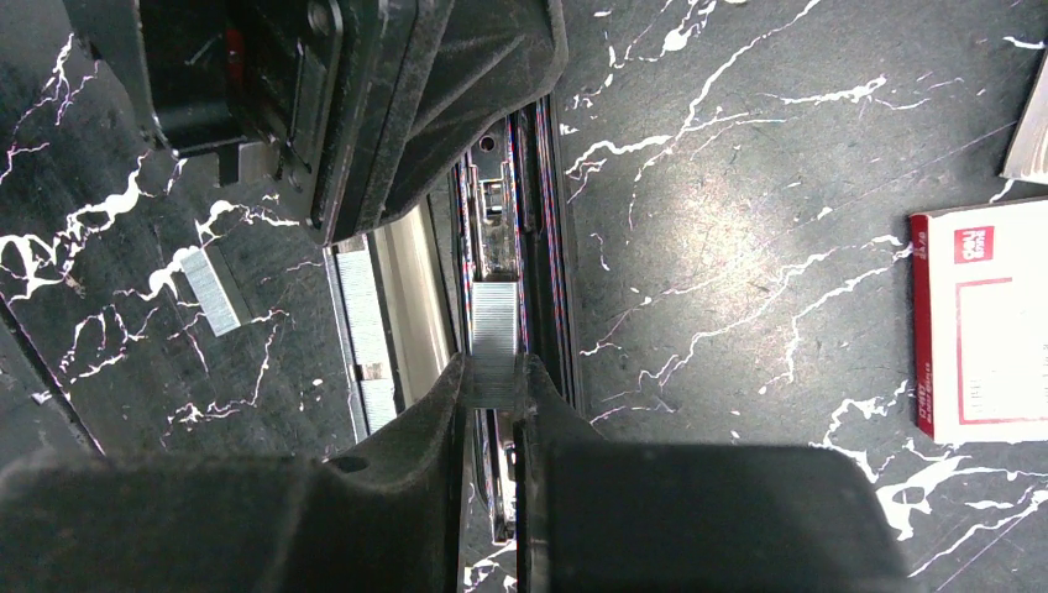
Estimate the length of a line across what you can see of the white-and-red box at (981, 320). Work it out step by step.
Real size ≈ 6.8 cm
Opposite edges: (979, 206), (984, 440)
Size in pixels = √((984 - 979)² + (440 - 206)²) = 234 px
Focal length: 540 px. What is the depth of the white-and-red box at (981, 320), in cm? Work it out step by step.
Depth = focal length × real size / size in pixels = 540 × 6.8 / 234 = 15.7 cm
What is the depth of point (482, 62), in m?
0.10
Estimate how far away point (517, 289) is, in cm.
15.2
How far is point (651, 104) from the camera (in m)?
0.17
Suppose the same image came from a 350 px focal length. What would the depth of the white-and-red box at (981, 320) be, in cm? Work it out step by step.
Depth = focal length × real size / size in pixels = 350 × 6.8 / 234 = 10.2 cm
